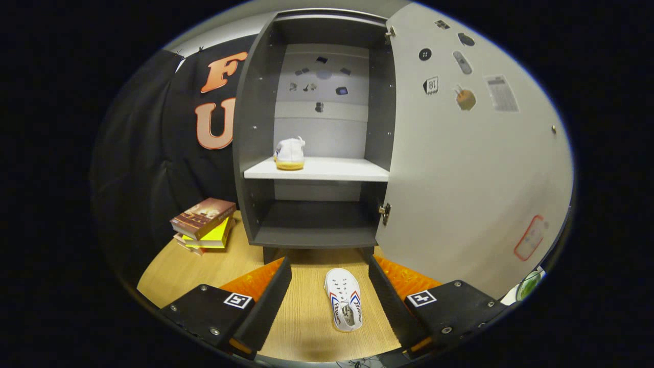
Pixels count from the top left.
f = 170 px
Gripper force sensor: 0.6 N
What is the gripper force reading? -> 0.6 N
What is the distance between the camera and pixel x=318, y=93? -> The depth is 519 mm.
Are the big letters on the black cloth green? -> No, the big letters are reddish-orange.
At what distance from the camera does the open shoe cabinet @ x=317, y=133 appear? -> Looks like 575 mm.
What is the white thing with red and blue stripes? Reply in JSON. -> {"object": "shoe"}
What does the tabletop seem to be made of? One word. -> Wood
